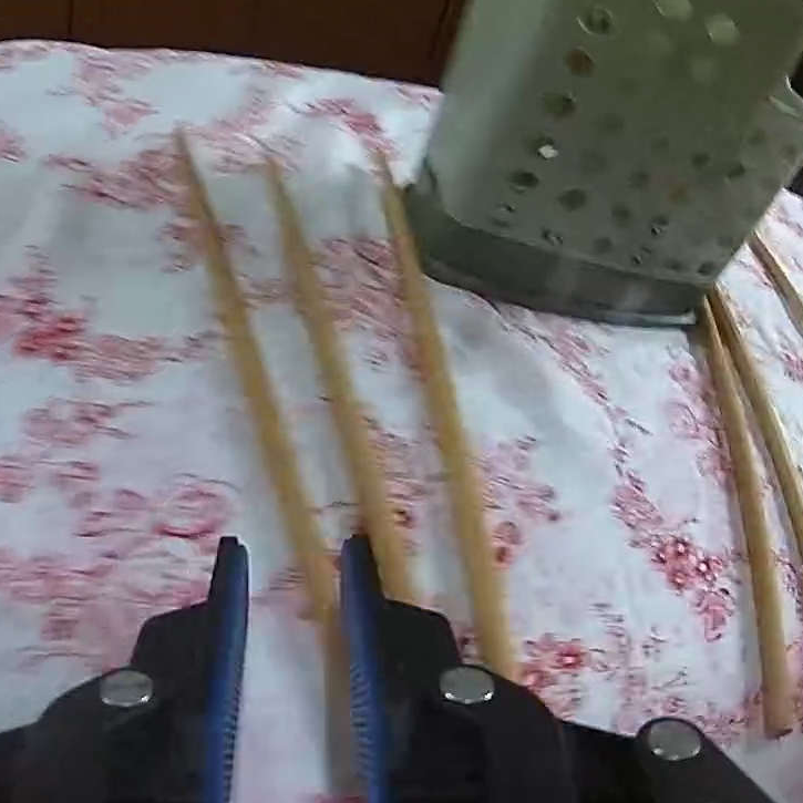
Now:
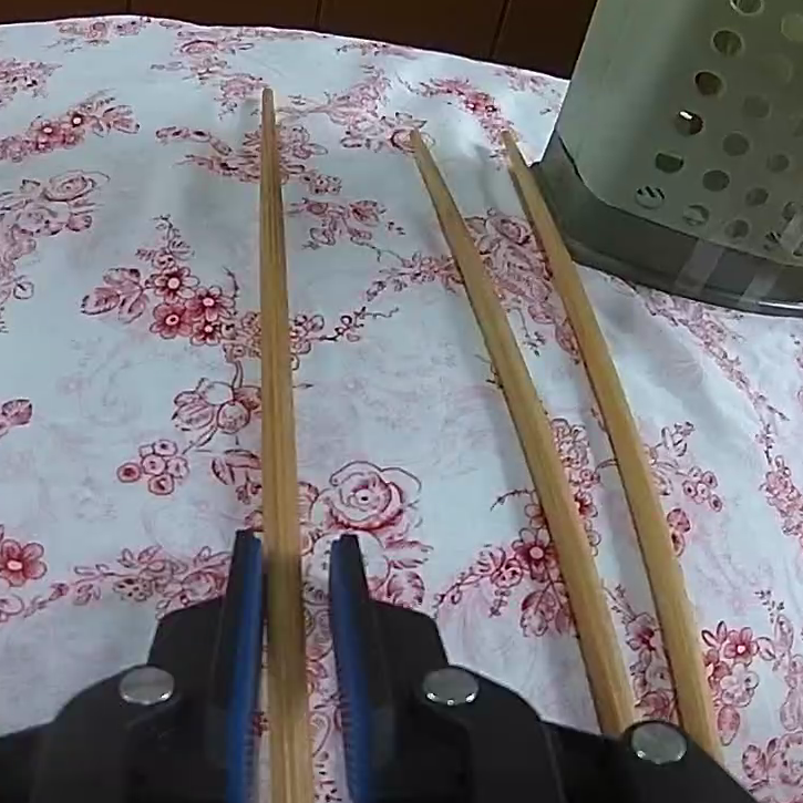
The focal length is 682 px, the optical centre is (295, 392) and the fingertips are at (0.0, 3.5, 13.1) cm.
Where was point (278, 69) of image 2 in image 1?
[169, 94]
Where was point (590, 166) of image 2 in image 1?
[448, 186]
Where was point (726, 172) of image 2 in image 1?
[583, 189]
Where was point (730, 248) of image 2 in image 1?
[594, 264]
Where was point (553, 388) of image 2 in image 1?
[387, 404]
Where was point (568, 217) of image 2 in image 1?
[428, 236]
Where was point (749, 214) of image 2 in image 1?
[611, 230]
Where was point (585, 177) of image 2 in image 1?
[442, 197]
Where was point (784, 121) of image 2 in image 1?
[644, 138]
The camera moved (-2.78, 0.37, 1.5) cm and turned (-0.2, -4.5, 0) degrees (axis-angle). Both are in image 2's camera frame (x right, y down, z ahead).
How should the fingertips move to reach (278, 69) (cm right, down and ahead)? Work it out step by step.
Match in image 1: (169, 94)
Lens distortion: too large to triangulate
Estimated depth ≈ 27.1 cm
Right of the camera ≈ -0.7 cm
Down from the camera ≈ -14.0 cm
From the fingertips = (right, down, depth) - fingertips = (-0.7, -14.0, 27.1) - (0.0, 3.5, 13.1) = (-0.7, -17.5, 14.0) cm
If I closed now, would that point be between the fingertips? no
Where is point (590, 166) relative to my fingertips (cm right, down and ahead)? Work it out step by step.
Match in image 1: (448, 186)
Lens distortion: too large to triangulate
Estimated depth ≈ 19.9 cm
Right of the camera ≈ 9.7 cm
Down from the camera ≈ -7.4 cm
From the fingertips = (right, down, depth) - fingertips = (9.7, -7.4, 19.9) - (0.0, 3.5, 13.1) = (9.7, -10.9, 6.8) cm
If I closed now, would that point be between the fingertips? no
